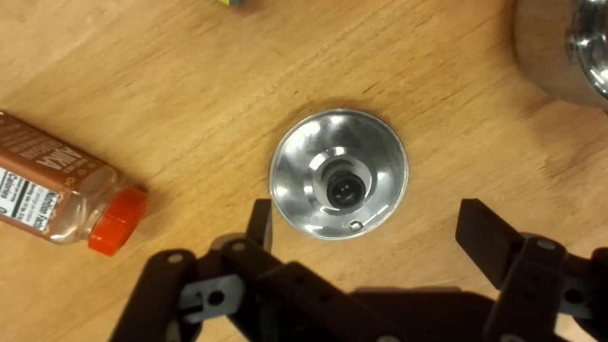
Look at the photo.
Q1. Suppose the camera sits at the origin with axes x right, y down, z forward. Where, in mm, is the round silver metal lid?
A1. (21, -3, 224)

